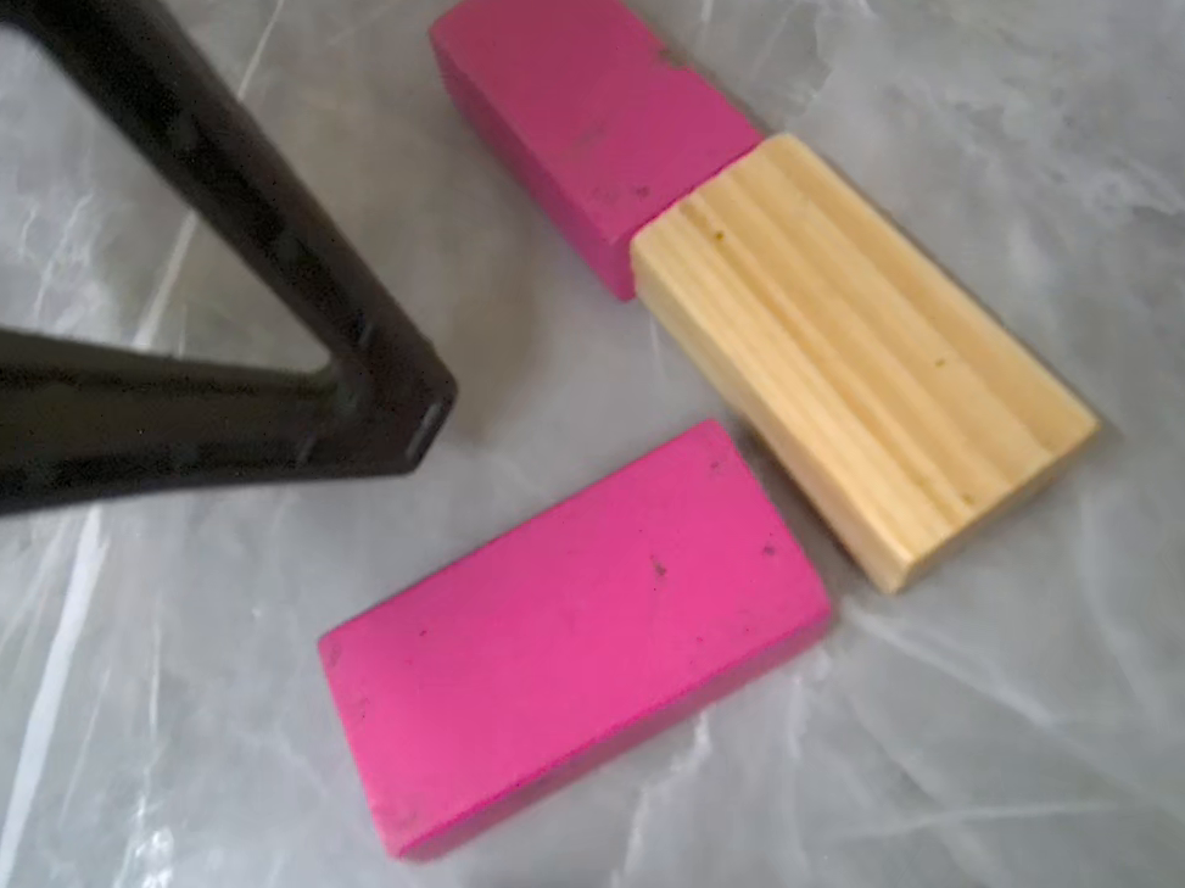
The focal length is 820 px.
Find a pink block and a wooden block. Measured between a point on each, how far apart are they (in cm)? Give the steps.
Pink block: pixel (624, 607), depth ≈ 10.1 cm
Wooden block: pixel (900, 398), depth ≈ 10.4 cm
Gap in the image plane ≈ 4.3 cm
Depth gap = 10.4 - 10.1 = 0.3 cm
Straight-line distance = √(gap in the image plane² + depth gap²) = √(4.3² + 0.3²) = 4.3 cm
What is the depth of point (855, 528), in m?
0.10
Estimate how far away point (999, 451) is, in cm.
9.9
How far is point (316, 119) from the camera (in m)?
0.17
